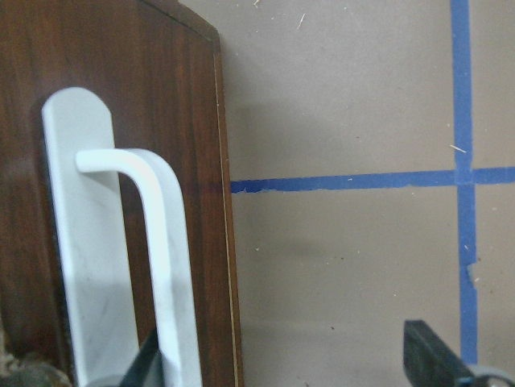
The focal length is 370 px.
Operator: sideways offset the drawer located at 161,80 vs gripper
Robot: I need to move sideways to line up with the drawer located at 161,80, and the move is 6.5 cm left.
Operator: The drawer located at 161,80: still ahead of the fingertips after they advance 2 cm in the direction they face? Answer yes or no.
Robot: Yes
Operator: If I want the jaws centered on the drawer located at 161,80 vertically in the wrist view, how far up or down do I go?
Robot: To line the gripper up with the drawer located at 161,80 in its own frame, it must move 11.6 cm up.
